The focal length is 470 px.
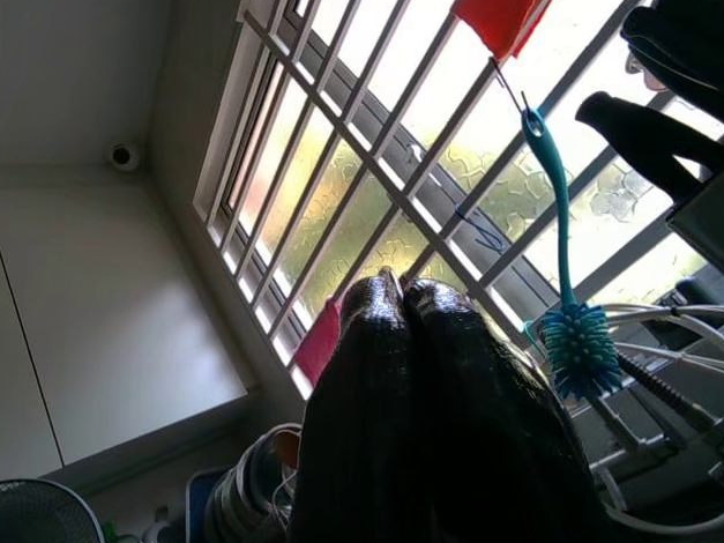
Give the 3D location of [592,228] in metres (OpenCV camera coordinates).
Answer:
(0.352, -0.066, 0.707)

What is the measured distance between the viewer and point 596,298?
660 mm

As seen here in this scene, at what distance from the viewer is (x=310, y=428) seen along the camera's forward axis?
64 mm

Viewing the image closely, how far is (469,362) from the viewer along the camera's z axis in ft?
0.209

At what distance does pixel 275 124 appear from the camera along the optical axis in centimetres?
115.6

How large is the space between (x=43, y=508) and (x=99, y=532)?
4.32 inches

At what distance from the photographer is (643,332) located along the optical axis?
62.0 centimetres

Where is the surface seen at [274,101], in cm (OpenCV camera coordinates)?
(-21.5, -41.3, 111.2)

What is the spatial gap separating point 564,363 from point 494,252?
38.1cm

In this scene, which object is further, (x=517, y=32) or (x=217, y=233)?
(x=217, y=233)

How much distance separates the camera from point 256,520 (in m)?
1.019

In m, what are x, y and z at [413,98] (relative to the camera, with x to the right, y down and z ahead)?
(0.094, -0.319, 0.851)

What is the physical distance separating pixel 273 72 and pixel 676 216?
1.043 m

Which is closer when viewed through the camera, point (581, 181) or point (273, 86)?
point (581, 181)

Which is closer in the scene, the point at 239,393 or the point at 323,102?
the point at 323,102

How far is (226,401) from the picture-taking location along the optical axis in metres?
1.258

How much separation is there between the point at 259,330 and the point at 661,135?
1145mm

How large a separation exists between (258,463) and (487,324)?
1.056 m

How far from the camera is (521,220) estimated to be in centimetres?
76.8

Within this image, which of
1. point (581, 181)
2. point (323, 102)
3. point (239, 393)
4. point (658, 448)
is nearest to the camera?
point (658, 448)

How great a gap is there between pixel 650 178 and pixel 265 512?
1002mm

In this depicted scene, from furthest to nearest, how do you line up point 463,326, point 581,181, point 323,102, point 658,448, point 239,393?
point 239,393
point 323,102
point 581,181
point 658,448
point 463,326

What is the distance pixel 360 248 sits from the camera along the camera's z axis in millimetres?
1018
